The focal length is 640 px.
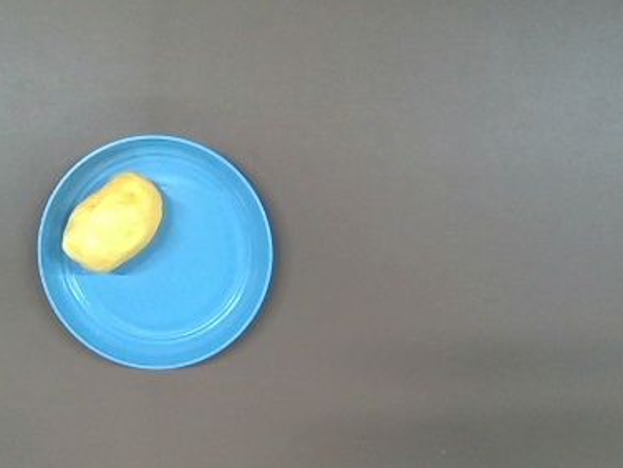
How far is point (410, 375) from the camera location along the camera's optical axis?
589mm

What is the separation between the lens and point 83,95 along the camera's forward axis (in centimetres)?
54.2

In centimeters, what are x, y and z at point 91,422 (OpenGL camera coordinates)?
(-20.0, -17.2, -55.6)

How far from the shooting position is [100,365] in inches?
21.84

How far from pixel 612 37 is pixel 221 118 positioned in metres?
0.341

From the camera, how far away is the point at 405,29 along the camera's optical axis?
572 millimetres

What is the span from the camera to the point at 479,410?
0.598m

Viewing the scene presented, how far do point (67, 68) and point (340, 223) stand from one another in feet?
0.885

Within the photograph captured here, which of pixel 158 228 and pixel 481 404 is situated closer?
pixel 158 228

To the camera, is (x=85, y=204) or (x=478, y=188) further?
(x=478, y=188)

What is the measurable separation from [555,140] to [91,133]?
40.3 centimetres

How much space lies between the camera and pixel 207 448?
570 mm

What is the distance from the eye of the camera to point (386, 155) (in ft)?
1.889

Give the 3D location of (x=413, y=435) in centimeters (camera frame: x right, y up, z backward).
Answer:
(9.4, -18.6, -59.2)

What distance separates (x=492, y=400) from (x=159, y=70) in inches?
16.49

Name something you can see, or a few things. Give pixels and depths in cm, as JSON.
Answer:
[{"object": "potato", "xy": [113, 219], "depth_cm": 49.9}]

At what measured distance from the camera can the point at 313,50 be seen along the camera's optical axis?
1.848 feet
